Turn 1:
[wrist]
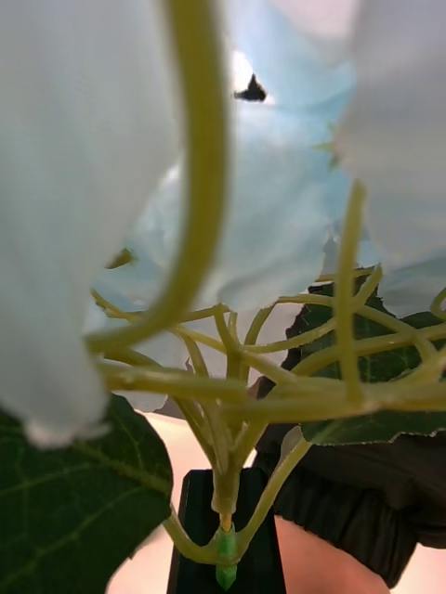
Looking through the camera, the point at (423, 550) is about 35.2 cm away.
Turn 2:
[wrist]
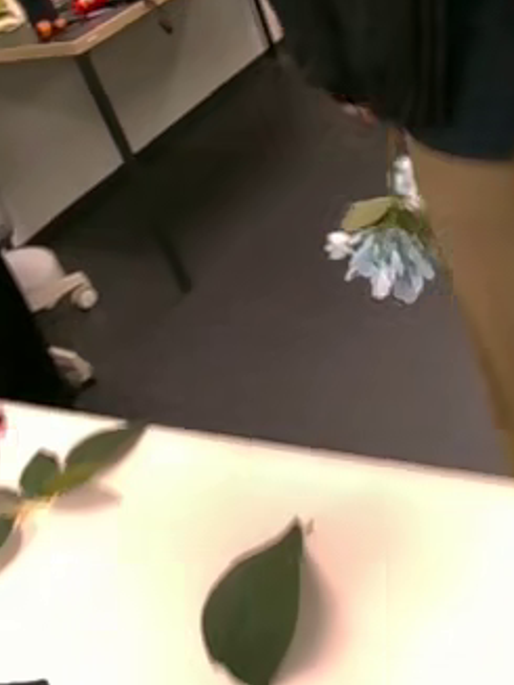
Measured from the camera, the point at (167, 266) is 242.6 cm away.
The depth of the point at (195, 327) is 212.9 cm.
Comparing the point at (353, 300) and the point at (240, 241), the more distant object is the point at (240, 241).
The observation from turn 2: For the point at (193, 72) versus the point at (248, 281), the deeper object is the point at (193, 72).
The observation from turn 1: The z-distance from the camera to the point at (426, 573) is 33.9 cm.
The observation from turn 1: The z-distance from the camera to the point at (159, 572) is 36.5 cm.
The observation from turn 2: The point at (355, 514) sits 53.6 cm from the camera.
